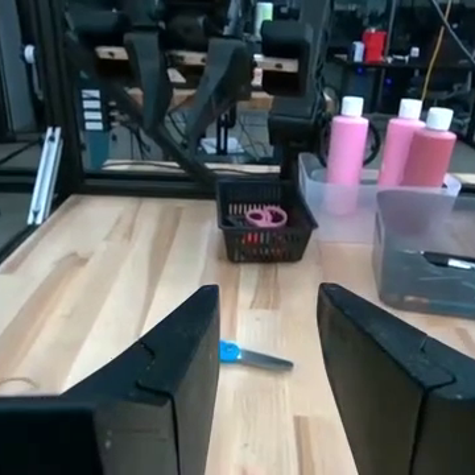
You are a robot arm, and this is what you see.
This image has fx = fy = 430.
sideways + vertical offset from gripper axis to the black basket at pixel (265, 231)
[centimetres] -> right by 2.1, down by 10.8
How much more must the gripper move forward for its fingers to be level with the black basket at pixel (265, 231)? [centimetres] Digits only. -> 35.8
